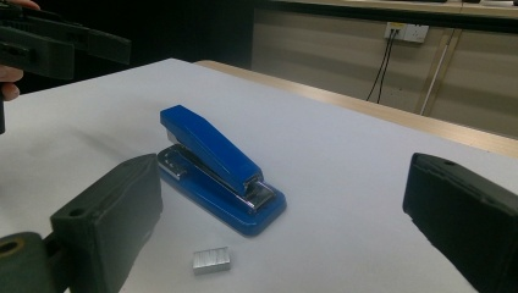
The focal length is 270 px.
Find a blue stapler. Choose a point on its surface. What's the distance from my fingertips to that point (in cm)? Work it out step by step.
Where the fingertips would meet: pixel (279, 161), depth ~ 11.2 cm
Blue stapler: pixel (205, 167), depth ~ 23.1 cm
Forward = object depth - fingertip depth = 23.1 - 11.2 = 11.9 cm
Right of the fingertips ~ -5.5 cm
Down from the fingertips ~ 1.2 cm
Distance = sqrt(forward**2 + right**2 + down**2) = sqrt(11.9**2 + (-5.5)**2 + 1.2**2) = 13.2 cm
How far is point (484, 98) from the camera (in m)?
1.181
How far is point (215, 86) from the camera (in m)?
0.466
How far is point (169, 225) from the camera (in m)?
0.207
